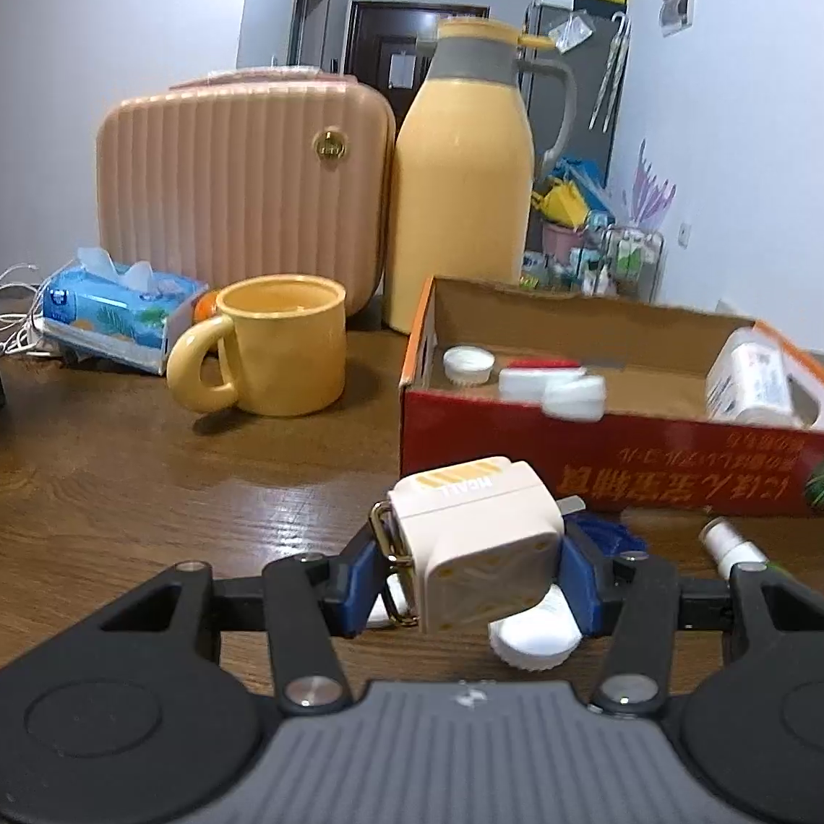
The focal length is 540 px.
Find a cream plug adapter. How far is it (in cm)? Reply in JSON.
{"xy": [475, 547], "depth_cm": 12.6}
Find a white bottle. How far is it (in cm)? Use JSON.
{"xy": [754, 381], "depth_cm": 30.4}
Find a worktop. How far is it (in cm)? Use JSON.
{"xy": [114, 496], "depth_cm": 26.4}
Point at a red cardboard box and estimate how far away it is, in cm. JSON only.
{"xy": [620, 468], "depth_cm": 29.1}
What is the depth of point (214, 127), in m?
0.41
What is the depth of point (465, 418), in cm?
27.4
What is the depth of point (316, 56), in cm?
335.4
